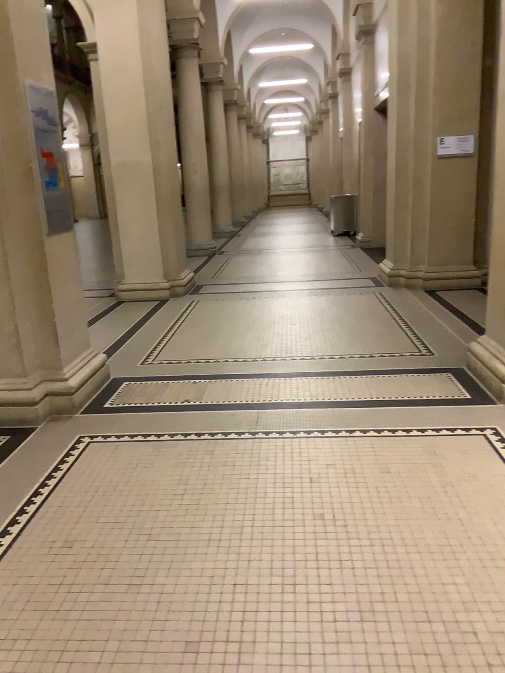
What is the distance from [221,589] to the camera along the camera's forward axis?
201cm

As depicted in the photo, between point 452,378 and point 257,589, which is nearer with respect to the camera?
point 257,589

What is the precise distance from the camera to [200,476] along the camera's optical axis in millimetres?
2822

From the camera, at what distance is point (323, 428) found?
3277 mm

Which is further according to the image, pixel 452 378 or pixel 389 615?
pixel 452 378

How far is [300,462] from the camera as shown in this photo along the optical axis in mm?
2898

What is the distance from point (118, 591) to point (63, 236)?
100 inches

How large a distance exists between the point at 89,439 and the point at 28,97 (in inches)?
84.8

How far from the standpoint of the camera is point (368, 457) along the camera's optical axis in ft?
9.53

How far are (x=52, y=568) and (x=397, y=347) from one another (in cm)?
327

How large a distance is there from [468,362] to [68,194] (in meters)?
3.12

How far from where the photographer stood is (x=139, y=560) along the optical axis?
219 centimetres

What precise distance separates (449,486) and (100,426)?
2064 millimetres

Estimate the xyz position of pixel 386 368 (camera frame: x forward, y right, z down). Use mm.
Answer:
(4215, 1023, 295)

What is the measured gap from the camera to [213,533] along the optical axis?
7.67ft

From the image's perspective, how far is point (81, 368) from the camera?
400cm

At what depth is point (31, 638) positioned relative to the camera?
1839mm

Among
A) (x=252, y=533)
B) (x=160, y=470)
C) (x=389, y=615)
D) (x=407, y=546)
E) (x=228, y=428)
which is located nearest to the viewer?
(x=389, y=615)

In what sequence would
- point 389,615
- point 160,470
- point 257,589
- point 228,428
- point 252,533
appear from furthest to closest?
point 228,428 > point 160,470 > point 252,533 > point 257,589 > point 389,615

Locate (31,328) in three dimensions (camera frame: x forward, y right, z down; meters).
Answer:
(3.60, -1.42, 0.00)

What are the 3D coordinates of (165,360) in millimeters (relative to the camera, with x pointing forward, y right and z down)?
(4625, -711, 258)

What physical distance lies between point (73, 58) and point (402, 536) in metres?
3.69

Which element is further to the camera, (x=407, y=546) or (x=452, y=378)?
(x=452, y=378)
